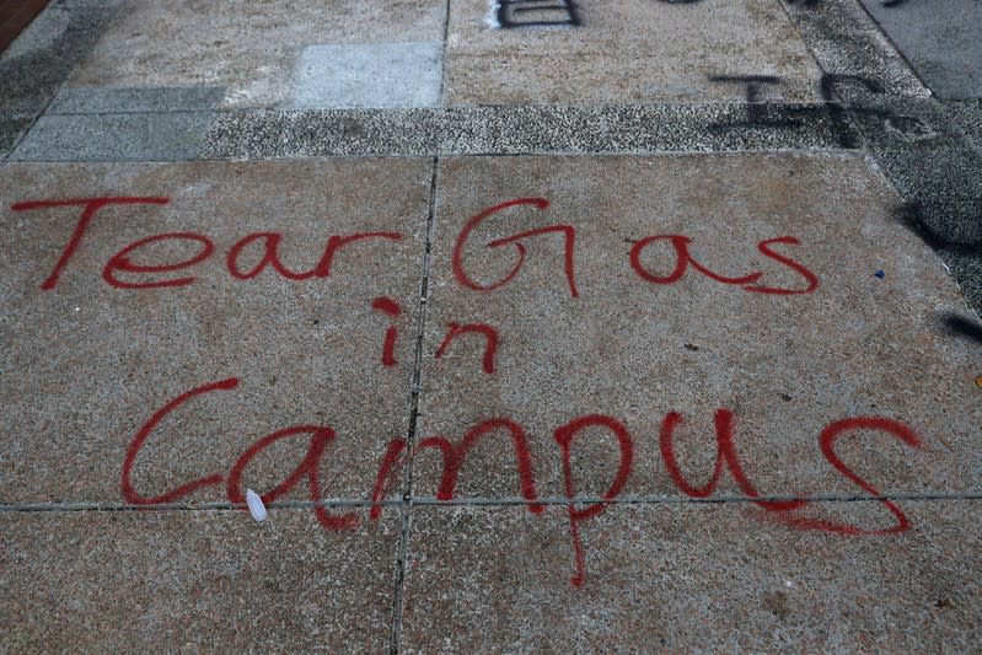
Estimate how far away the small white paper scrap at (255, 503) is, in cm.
271.5
